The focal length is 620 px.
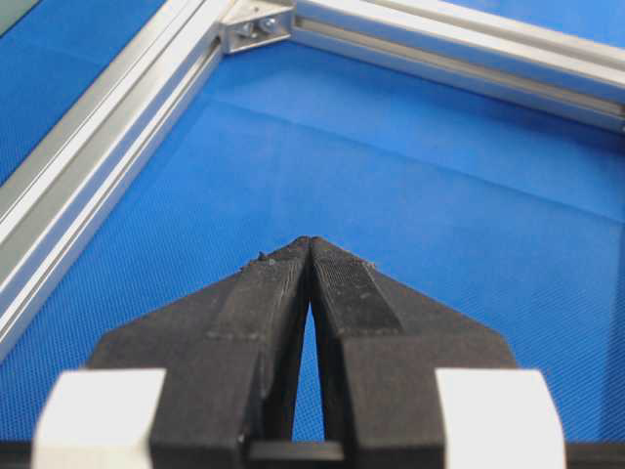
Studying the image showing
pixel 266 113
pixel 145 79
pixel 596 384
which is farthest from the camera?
pixel 266 113

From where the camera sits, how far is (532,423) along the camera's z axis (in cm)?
6.2

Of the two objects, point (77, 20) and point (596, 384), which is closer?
point (596, 384)

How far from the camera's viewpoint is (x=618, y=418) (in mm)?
227

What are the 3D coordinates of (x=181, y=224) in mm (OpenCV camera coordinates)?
(-52, -3, 270)

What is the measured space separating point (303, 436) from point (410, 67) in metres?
0.20

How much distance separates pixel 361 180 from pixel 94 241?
122mm

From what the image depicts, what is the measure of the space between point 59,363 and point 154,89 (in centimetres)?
12.7

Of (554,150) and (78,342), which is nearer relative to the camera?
(78,342)

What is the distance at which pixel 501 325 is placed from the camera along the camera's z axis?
0.25 metres

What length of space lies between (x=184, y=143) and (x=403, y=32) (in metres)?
0.12

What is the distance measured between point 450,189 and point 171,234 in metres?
0.13

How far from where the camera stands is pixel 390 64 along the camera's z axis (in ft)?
1.08

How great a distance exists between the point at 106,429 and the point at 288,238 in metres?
0.21

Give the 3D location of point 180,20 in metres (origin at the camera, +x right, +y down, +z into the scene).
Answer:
(-0.062, -0.107, 0.314)

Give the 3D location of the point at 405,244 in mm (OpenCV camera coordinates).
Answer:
(45, 6, 268)

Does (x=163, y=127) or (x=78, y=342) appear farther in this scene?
(x=163, y=127)

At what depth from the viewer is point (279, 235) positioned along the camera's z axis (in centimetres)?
26.8

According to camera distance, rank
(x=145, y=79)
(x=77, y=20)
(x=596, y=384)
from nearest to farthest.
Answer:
(x=596, y=384) < (x=145, y=79) < (x=77, y=20)

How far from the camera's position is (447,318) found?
0.273ft

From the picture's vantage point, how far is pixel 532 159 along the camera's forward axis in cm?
30.2

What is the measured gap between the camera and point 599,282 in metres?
0.26

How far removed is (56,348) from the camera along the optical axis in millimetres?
233
